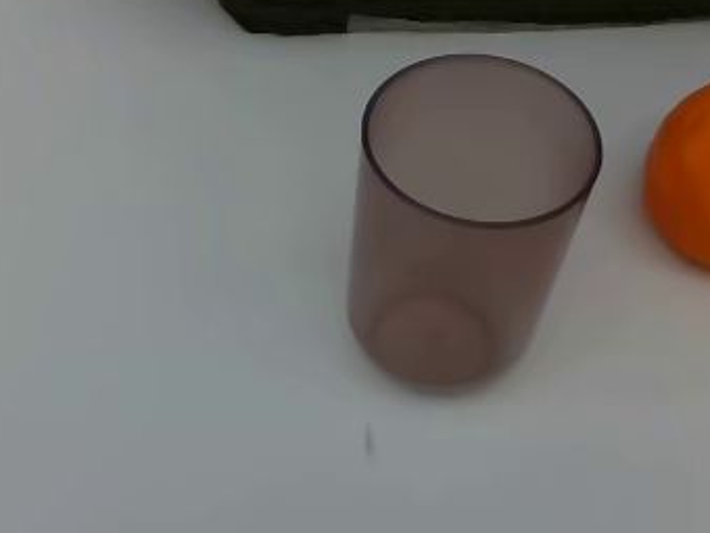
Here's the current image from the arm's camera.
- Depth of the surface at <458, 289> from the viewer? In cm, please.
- 38.2 centimeters
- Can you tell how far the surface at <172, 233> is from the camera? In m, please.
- 0.467 meters
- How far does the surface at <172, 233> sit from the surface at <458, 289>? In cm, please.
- 13.1 centimeters
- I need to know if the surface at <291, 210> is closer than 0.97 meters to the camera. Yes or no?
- Yes
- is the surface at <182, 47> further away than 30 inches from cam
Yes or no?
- No
